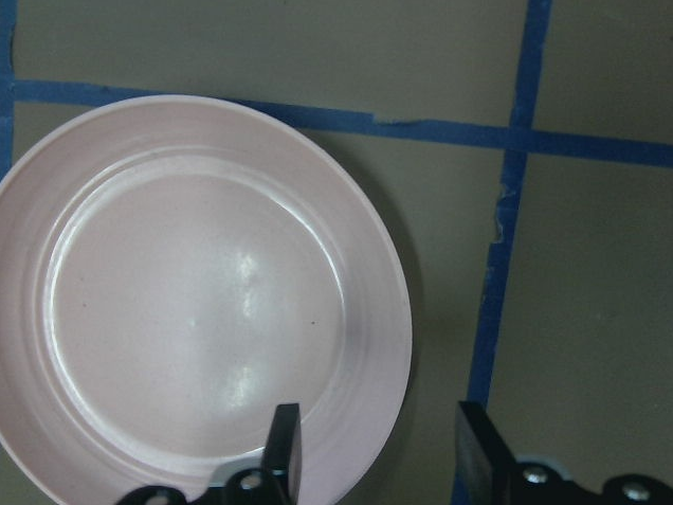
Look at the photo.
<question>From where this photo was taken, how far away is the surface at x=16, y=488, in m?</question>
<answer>Approximately 0.264 m.</answer>
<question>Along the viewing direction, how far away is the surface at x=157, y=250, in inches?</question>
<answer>Approximately 9.2 in.</answer>
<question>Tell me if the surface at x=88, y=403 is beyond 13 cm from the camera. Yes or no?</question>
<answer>Yes.</answer>
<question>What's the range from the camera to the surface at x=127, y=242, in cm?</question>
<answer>Approximately 23.4 cm.</answer>
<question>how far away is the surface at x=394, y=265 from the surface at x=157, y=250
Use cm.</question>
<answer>Approximately 11.2 cm.</answer>
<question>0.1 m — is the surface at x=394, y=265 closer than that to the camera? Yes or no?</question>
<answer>No.</answer>
